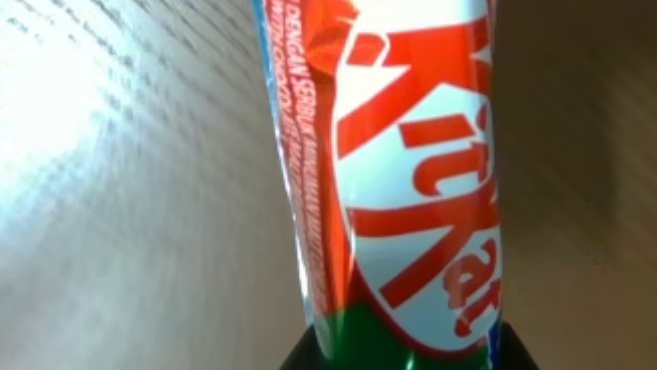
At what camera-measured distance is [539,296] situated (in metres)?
0.16

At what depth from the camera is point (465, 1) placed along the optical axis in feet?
0.20

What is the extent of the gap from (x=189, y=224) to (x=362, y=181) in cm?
9.3

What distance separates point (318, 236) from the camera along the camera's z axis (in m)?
0.07

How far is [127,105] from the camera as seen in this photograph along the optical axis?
5.54 inches

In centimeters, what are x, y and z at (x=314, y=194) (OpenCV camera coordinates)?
(-0.1, 0.1, 6.9)

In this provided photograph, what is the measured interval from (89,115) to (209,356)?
0.211ft

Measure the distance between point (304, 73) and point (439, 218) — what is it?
20 mm

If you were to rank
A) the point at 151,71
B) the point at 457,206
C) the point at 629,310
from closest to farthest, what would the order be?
the point at 457,206 → the point at 151,71 → the point at 629,310

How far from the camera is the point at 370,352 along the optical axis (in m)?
0.07

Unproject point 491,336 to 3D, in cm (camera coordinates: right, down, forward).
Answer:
(1.9, 1.7, 7.5)

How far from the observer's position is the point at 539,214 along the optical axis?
148 millimetres

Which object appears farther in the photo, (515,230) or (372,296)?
(515,230)

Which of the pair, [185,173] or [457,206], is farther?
[185,173]

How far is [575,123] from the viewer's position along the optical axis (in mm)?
139

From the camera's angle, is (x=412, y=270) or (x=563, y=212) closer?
(x=412, y=270)

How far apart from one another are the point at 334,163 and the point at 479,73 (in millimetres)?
17

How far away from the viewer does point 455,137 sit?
0.210 feet

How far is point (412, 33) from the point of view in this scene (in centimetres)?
6.0

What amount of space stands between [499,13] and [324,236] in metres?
0.08

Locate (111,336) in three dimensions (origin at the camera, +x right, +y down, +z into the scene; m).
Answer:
(-0.050, 0.035, 0.163)

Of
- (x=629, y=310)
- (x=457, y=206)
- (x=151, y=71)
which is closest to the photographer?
(x=457, y=206)

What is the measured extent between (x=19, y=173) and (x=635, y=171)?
0.14 meters
